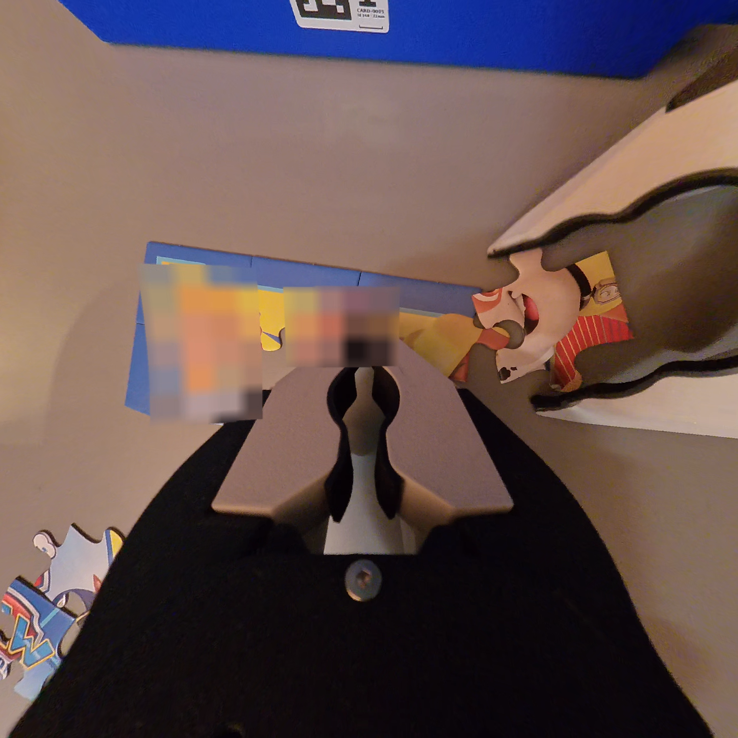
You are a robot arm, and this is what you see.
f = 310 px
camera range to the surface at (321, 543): 13.9 centimetres
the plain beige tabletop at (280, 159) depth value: 15.5 centimetres
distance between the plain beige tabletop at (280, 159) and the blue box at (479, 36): 9.9 centimetres
